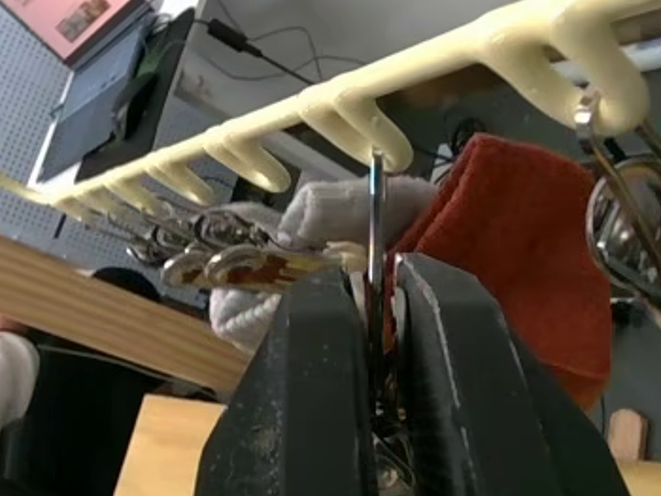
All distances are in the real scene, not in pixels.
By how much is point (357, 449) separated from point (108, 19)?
4.246 feet

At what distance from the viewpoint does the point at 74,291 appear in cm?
52.6

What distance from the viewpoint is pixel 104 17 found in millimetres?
1233

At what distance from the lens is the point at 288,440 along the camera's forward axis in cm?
6.4

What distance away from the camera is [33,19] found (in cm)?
134.7

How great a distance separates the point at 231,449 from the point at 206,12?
109.0 cm

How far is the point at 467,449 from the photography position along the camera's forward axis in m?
0.065

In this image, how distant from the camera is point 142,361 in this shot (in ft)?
1.847

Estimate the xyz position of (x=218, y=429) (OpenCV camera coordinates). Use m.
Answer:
(-0.011, 0.018, 0.073)

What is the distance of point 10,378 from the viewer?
115.2 centimetres

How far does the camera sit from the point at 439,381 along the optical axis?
0.075 meters

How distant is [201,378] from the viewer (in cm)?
59.1

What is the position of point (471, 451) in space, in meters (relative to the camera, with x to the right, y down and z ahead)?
(0.012, 0.018, 0.065)

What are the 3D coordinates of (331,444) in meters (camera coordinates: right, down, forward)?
(0.000, 0.017, 0.064)
